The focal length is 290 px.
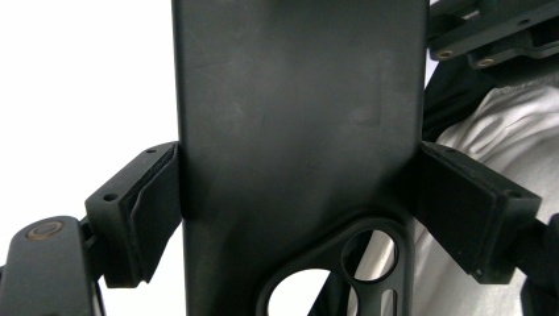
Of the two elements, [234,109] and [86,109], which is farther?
[86,109]

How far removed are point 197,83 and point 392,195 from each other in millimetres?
64

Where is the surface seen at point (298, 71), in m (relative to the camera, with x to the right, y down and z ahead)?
(0.005, -0.024, 0.078)

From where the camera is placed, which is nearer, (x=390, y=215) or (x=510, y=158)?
(x=390, y=215)

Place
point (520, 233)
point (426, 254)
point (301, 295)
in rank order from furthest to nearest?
point (426, 254), point (301, 295), point (520, 233)

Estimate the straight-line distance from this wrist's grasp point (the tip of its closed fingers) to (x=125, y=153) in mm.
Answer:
112

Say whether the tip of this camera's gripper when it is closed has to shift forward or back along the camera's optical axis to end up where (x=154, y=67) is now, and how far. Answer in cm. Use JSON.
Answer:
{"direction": "forward", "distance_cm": 4.9}

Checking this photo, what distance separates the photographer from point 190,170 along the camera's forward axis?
83 millimetres

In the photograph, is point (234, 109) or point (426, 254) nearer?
point (234, 109)

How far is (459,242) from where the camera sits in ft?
0.233

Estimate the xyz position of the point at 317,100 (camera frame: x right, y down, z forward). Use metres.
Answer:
(0.010, -0.016, 0.079)

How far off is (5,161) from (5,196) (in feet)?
0.066

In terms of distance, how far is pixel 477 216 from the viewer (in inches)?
2.57

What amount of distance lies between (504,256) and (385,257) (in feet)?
0.629

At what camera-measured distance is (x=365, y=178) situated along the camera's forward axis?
83 mm

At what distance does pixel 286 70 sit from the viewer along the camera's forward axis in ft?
0.255

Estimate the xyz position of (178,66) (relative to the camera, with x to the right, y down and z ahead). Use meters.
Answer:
(-0.028, -0.026, 0.079)

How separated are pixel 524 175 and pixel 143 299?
282 millimetres

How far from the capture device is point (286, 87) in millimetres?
78

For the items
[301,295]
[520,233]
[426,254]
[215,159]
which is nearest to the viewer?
[520,233]

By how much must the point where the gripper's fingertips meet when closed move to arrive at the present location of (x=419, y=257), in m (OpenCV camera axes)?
(0.099, 0.075, 0.109)

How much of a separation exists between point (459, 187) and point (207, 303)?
79mm

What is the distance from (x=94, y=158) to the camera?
162mm

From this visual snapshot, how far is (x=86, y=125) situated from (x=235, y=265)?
0.130 meters

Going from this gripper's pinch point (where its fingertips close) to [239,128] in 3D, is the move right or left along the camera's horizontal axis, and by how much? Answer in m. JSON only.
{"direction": "left", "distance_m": 0.021}

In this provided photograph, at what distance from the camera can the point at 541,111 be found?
0.790 feet

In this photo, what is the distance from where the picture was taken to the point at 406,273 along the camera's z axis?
87 millimetres
